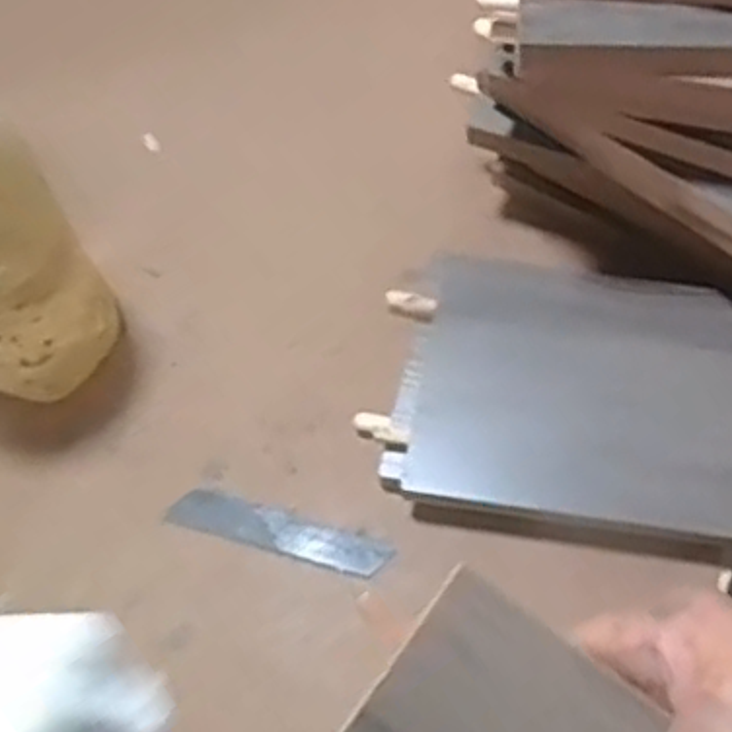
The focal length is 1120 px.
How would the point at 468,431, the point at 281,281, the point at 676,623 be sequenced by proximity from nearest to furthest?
the point at 676,623, the point at 468,431, the point at 281,281

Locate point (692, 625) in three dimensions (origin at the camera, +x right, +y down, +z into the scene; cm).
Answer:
(9.3, 7.4, 31.3)

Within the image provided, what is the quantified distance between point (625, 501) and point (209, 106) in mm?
309

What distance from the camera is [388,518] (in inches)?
19.87

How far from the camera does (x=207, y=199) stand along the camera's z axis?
583mm

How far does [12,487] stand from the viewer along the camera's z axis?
20.98 inches

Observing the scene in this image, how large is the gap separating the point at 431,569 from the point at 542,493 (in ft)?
0.199

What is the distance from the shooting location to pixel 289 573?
50.0 centimetres

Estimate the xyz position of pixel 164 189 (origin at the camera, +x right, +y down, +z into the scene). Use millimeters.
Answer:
(-101, -90, 587)

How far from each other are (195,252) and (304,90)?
110 mm

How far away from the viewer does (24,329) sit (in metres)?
0.476

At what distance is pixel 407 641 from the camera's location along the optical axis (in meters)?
0.326

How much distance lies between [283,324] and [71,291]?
99mm

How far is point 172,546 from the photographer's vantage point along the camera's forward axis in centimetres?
51.2

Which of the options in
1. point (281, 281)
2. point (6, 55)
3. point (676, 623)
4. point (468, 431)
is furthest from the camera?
point (6, 55)

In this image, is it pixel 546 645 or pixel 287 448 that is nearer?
pixel 546 645

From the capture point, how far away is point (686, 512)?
1.507 ft

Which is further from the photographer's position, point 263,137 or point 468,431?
point 263,137

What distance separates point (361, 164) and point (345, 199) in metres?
0.021

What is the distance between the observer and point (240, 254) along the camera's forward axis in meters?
0.567

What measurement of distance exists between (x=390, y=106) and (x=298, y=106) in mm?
50

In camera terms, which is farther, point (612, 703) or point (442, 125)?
point (442, 125)

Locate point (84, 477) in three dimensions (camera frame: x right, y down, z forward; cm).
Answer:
(-12.4, 5.0, 52.8)
